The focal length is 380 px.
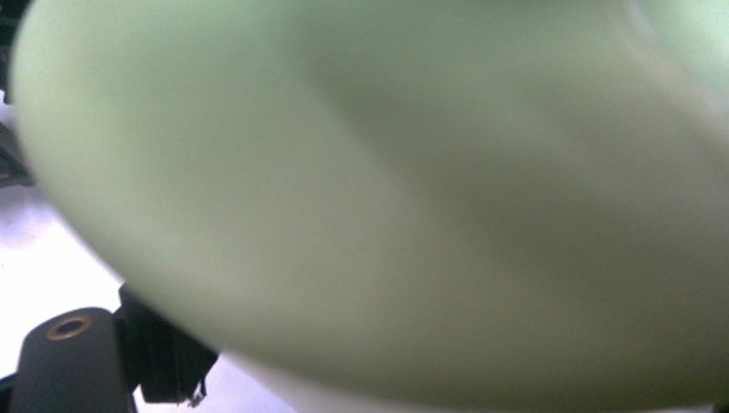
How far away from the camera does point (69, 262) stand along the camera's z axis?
0.741 ft

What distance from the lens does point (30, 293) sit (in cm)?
21.5

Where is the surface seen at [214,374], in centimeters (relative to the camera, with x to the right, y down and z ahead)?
(-7.7, 8.6, 19.0)

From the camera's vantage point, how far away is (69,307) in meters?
0.21

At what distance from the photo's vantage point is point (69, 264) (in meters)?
0.23

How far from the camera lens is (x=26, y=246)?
0.761 ft

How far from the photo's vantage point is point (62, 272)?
0.22 metres

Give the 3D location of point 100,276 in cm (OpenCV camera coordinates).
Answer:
(-15.6, 4.2, 22.0)

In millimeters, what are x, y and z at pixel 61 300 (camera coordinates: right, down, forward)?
(-174, 54, 213)

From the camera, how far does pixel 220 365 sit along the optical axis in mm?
193

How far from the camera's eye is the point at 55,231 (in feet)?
0.78

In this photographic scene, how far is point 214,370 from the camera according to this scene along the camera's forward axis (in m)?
0.19
